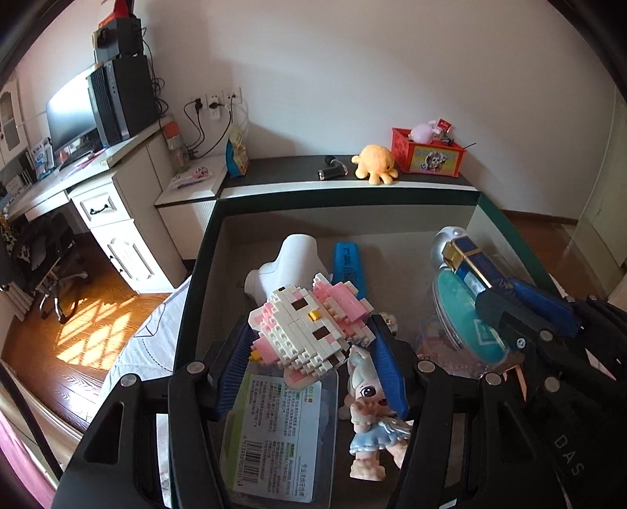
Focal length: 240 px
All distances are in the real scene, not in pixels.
est. distance the spot at column 336, row 408 to the spot at column 143, row 125 = 113cm
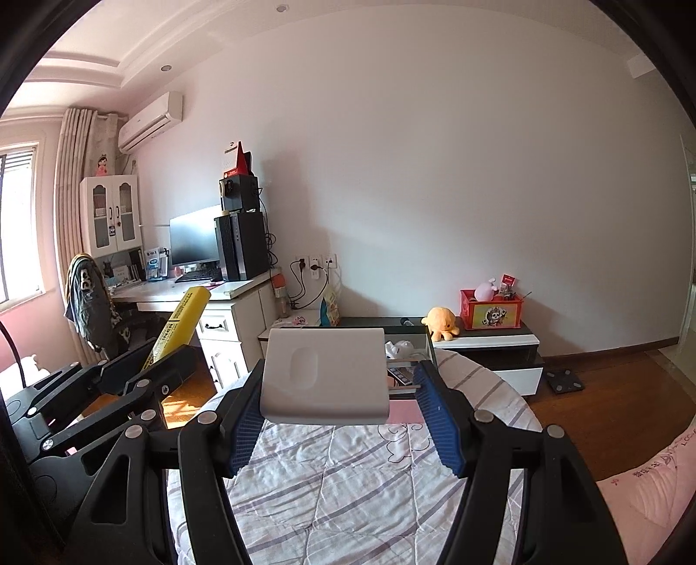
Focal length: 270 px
est. distance the spot at column 283, row 187 to the spot at column 279, row 307 = 72cm
